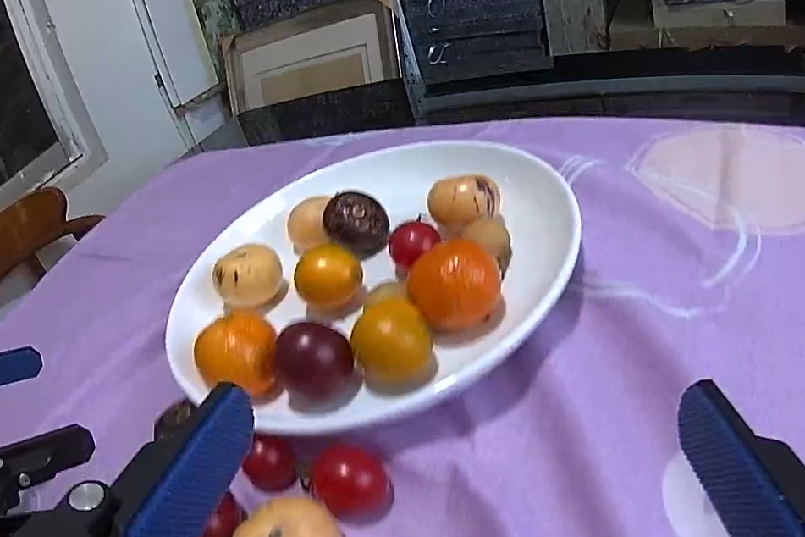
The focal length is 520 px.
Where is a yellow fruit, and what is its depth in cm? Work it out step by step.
Position in the image: (389, 339)
Edge pixels: (376, 305), (407, 380)
Apparent span = sqrt((407 - 376)^2 + (380 - 305)^2) = 81 px
True span: about 3.6 cm
Depth = focal length * true span / apparent span = 520 * 3.6 / 81 = 23.1 cm
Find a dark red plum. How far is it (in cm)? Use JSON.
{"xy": [314, 359], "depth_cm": 22.6}
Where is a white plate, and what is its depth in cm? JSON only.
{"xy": [548, 210], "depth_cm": 29.9}
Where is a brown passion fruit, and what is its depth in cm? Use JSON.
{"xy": [355, 219], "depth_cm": 32.4}
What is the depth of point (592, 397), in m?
0.214
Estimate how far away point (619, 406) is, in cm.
20.6
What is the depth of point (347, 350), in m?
0.234
